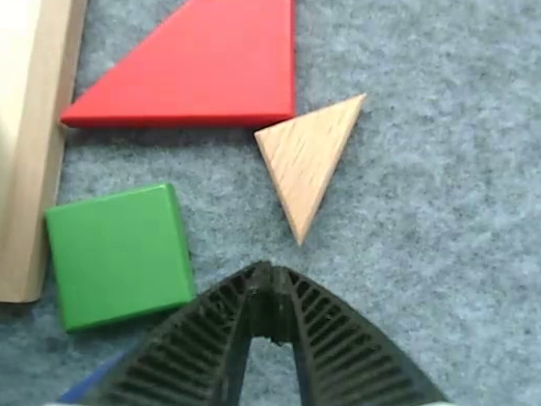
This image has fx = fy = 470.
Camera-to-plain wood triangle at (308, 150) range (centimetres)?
The plain wood triangle at (308, 150) sits about 13.0 centimetres away.
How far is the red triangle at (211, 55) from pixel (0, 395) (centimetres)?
I get 11.3 centimetres.
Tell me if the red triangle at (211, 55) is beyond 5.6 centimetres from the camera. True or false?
true
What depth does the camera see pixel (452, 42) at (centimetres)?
Somewhere near 14.2 centimetres.
